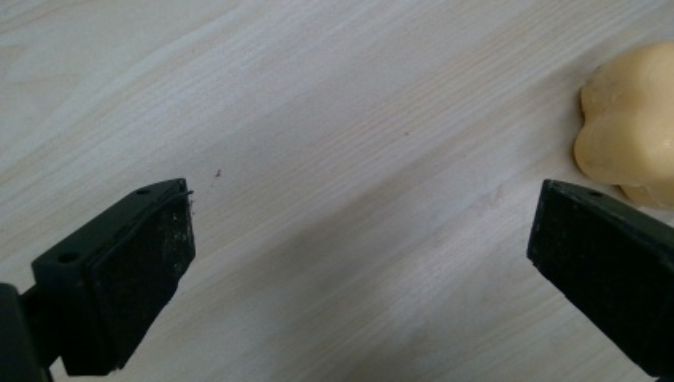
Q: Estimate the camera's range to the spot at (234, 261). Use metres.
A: About 0.136m.
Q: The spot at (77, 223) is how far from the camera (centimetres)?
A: About 13.2cm.
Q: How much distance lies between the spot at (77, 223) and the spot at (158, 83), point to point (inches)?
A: About 2.5in.
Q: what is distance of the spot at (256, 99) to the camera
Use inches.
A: About 5.5in.
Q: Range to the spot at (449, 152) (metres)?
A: About 0.145m.
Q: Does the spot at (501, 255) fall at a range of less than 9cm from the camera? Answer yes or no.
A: No.
